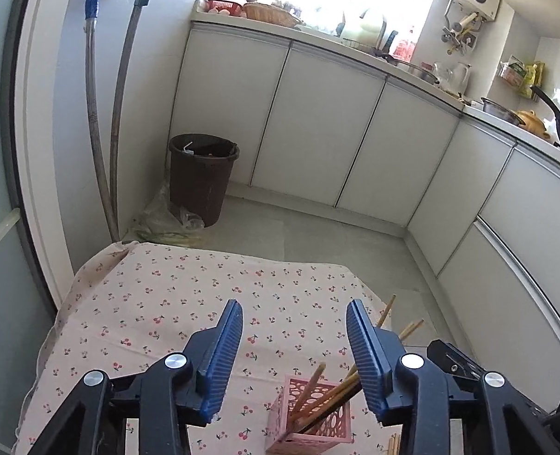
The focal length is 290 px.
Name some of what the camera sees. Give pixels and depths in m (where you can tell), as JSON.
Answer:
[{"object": "pink openwork basket", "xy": [313, 433]}, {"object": "cherry-print tablecloth", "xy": [158, 296], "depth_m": 0.446}, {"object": "brown waste bin", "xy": [203, 176], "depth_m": 0.933}]

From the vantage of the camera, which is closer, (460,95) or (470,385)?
(470,385)

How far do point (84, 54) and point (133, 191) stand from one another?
1.927ft

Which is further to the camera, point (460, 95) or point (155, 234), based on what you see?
point (460, 95)

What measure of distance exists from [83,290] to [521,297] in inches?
42.80

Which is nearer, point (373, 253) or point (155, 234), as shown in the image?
point (155, 234)

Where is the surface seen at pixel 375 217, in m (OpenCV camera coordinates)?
(0.470, -0.052, 1.355)

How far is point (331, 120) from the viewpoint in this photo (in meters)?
1.10

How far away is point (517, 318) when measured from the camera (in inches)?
23.51

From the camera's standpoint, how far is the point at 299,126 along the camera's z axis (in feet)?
3.65

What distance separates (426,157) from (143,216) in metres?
1.21

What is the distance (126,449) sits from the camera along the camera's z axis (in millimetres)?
228

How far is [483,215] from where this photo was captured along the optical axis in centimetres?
84.5

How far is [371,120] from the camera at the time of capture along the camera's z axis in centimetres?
108.6

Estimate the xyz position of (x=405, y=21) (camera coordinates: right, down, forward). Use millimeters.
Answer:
(733, -1262, 1272)

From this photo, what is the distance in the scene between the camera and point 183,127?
1110 mm

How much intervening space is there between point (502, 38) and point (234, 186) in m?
1.75

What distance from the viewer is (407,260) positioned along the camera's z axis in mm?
1285
